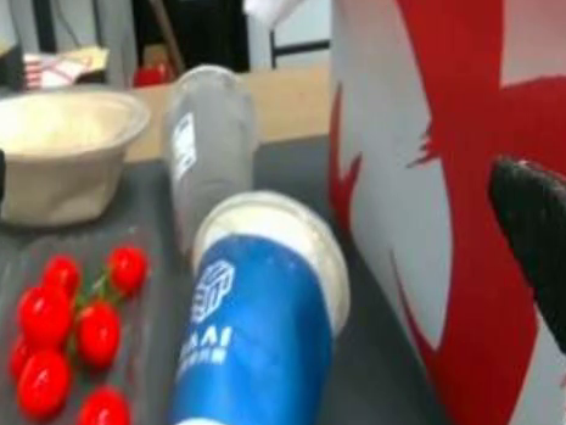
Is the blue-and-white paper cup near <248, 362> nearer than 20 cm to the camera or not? no
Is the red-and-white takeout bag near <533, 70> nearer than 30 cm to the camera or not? yes
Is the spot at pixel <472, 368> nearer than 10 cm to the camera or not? no
